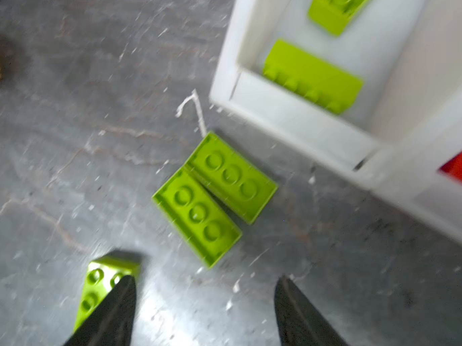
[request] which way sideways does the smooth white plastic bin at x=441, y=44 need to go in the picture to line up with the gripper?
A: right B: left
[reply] B
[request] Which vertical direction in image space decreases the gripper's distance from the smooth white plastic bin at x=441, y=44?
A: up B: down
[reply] A
